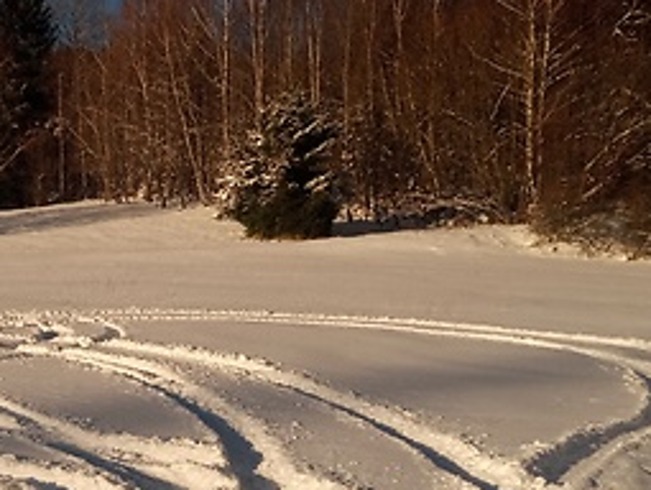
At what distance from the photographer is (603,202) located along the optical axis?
21219mm

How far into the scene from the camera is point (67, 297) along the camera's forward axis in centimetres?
1455

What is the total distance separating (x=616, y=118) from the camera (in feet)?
75.2

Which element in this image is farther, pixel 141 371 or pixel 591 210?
pixel 591 210

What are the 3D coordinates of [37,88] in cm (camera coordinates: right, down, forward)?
(-1240, -681, 4046)

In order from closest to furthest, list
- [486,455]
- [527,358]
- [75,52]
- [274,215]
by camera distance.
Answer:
[486,455]
[527,358]
[274,215]
[75,52]

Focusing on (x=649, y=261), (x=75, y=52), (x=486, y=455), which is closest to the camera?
(x=486, y=455)

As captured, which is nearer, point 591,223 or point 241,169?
point 591,223

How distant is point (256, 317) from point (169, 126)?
2405cm

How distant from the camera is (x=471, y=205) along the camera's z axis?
1007 inches

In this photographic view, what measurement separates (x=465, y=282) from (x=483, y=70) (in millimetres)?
10369

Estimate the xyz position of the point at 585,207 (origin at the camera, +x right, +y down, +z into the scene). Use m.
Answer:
(5.15, -0.75, 20.87)

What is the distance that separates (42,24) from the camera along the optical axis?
135 ft

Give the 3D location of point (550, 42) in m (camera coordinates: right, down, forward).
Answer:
(5.14, -4.76, 24.06)

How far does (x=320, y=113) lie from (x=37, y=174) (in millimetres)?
20207

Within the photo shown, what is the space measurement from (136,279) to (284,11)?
1939 cm

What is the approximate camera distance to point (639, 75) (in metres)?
23.3

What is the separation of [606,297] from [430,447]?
905cm

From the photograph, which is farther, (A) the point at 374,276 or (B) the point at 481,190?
(B) the point at 481,190

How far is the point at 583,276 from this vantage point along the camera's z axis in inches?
678

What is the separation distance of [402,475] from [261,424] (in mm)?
1483

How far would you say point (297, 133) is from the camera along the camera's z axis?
2350cm

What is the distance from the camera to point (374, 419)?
7.29m
